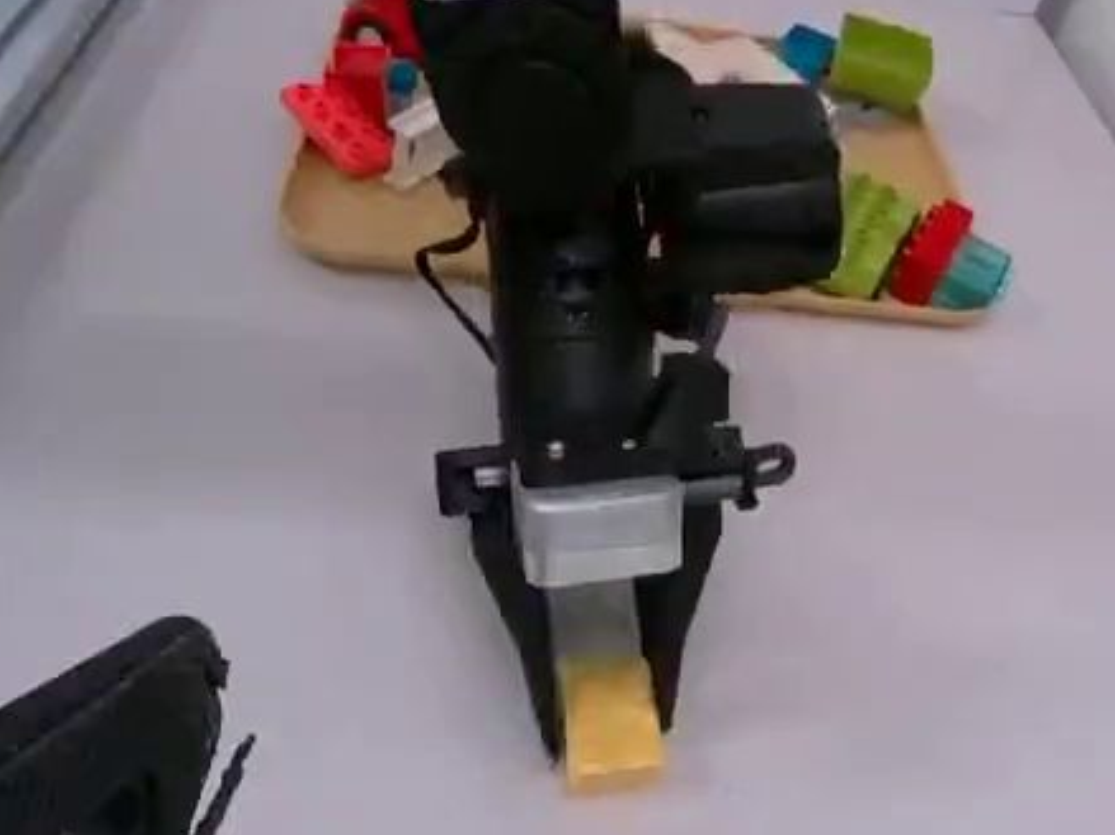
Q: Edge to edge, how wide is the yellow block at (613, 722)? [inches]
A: 1.2
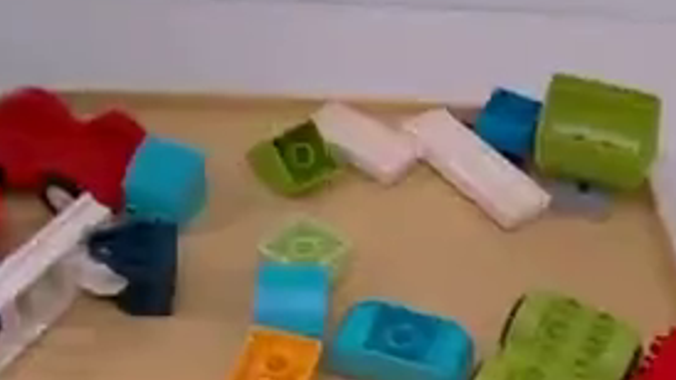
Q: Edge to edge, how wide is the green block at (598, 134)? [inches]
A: 2.5
